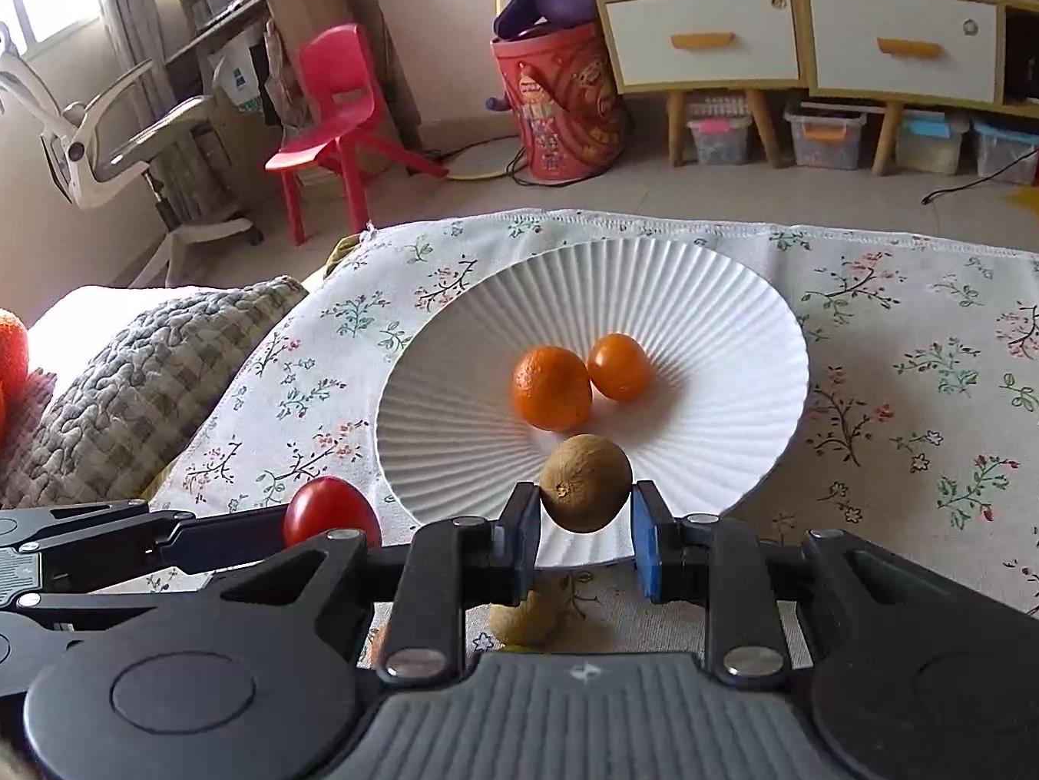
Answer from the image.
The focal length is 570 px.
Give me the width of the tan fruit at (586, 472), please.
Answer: 0.023 metres wide.
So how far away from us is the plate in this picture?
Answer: 0.249 metres, roughly.
